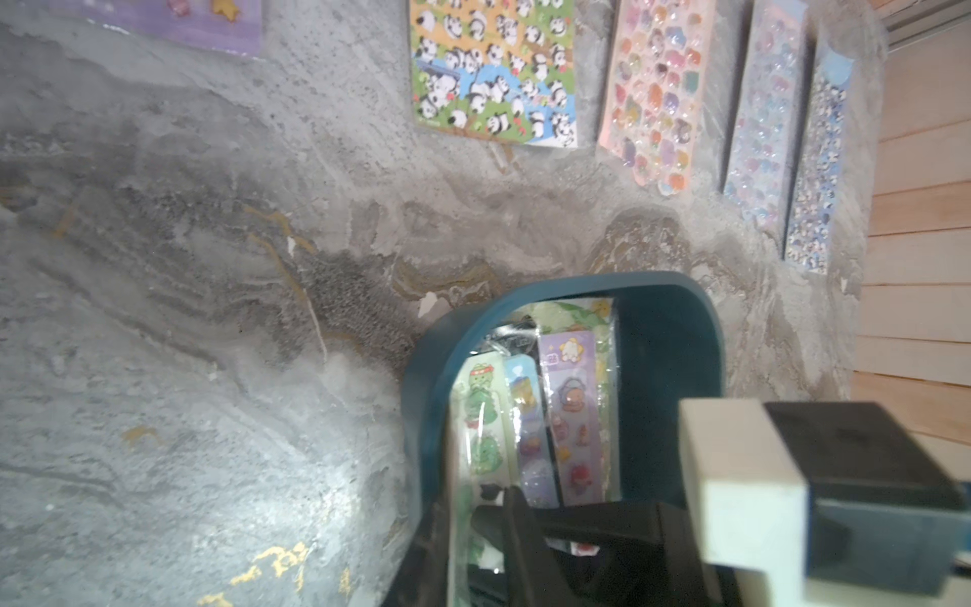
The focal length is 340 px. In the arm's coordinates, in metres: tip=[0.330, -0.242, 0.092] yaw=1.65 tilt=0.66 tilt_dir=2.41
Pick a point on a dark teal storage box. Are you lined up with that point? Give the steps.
Dark teal storage box: at (669, 330)
Going straight down, the gripper lands at: (399, 419)
Error right in the picture ≈ 0.134 m
Error up in the picture ≈ 0.036 m
Picture right, in the arm's axes = (cos(yaw), sin(yaw)) = (cos(1.65), sin(1.65)) = (-0.079, 0.997)
Picture up, in the arm's axes = (-sin(yaw), cos(yaw)) = (-0.997, -0.079)
Move = error right × picture right + error up × picture up = 0.134 × (-0.079, 0.997) + 0.036 × (-0.997, -0.079) = (-0.046, 0.131) m
New position = tip + move = (0.330, -0.242) + (-0.046, 0.131) = (0.284, -0.111) m
Distance to move = √((-0.046)² + 0.131²) = 0.139 m
Lined up (within 0.02 m)? 0.139 ≥ 0.02, so no
